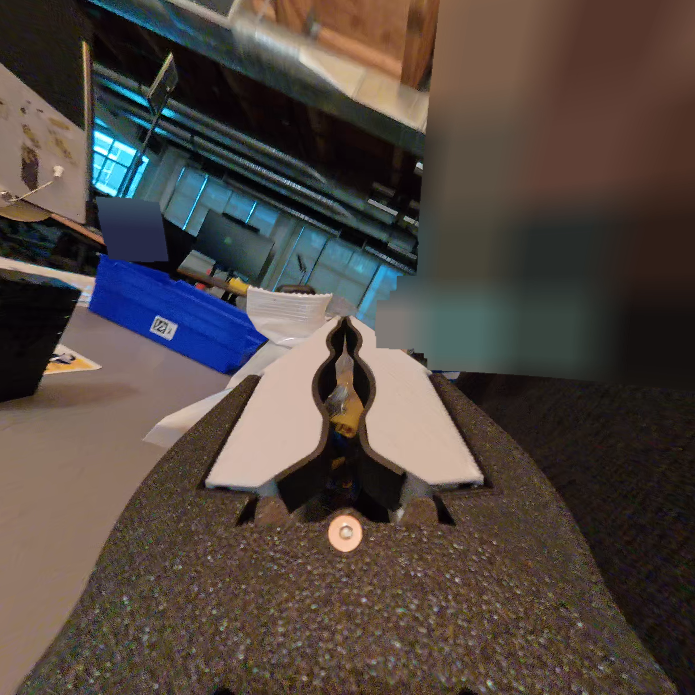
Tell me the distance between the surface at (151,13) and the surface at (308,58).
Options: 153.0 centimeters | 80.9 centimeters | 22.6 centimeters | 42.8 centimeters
153.0 centimeters

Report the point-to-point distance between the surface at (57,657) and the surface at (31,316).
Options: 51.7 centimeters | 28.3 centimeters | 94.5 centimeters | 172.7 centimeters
28.3 centimeters

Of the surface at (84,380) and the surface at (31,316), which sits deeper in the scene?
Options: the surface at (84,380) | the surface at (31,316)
the surface at (84,380)

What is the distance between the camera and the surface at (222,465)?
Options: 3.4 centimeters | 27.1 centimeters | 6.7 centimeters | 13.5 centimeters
6.7 centimeters

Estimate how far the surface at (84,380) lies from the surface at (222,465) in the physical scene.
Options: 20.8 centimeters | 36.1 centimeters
36.1 centimeters

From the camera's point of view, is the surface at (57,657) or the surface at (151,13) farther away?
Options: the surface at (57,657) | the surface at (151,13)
the surface at (151,13)

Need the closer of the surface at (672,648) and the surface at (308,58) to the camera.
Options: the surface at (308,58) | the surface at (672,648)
the surface at (672,648)

